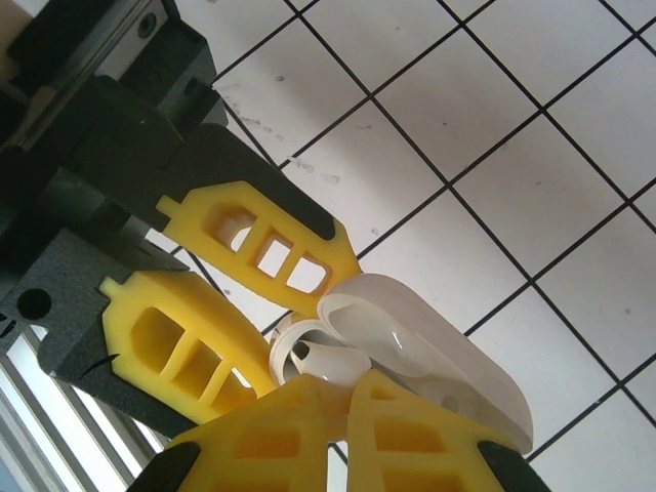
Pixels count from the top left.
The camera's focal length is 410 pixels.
How far are the tips of the gripper jaws from the earbud? I need it in centimeters.
Answer: 1.0 cm
